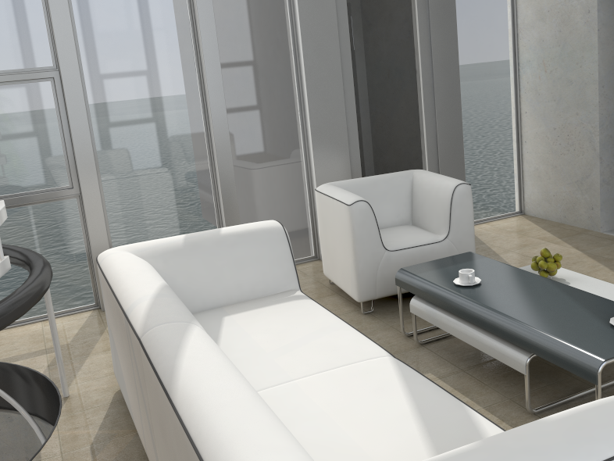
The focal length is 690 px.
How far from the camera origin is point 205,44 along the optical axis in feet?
15.4

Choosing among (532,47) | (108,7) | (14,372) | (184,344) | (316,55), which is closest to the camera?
(184,344)

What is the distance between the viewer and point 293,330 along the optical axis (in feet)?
9.83

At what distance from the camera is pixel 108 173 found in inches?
186

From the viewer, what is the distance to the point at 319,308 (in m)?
3.27

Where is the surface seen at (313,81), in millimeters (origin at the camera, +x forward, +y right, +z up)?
(5039, 49, 1089)

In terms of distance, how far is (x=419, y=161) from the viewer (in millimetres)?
5544

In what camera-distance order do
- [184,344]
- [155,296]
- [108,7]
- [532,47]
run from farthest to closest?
1. [532,47]
2. [108,7]
3. [155,296]
4. [184,344]

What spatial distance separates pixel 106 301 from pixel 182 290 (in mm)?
359

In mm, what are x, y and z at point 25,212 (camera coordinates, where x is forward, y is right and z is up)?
(4566, -1813, 121)

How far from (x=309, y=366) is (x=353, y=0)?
3.31 metres

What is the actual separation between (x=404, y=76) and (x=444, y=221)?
1601mm

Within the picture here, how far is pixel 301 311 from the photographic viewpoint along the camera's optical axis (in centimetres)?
323

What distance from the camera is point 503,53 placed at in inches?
227

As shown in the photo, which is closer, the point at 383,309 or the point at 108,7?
the point at 383,309

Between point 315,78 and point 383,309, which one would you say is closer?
point 383,309

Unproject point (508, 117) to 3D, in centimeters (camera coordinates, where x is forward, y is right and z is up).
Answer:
(591, 175, 98)

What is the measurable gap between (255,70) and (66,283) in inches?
77.1

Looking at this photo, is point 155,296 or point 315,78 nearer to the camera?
point 155,296

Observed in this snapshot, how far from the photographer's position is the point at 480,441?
1.44 metres

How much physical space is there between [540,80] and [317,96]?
6.37ft

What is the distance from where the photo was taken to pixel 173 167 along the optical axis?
16.0 ft

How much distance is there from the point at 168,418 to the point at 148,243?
162cm
